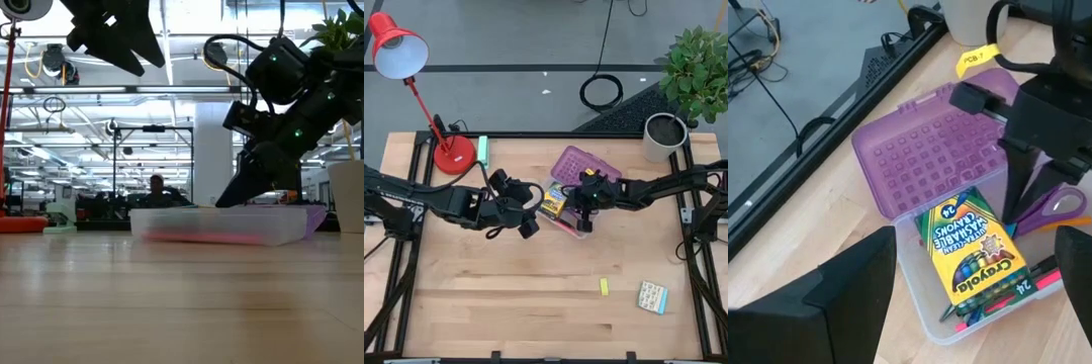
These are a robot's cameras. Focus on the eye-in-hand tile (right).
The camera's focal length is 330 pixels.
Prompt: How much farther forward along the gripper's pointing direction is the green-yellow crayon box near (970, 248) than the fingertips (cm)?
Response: 16.4 centimeters ahead.

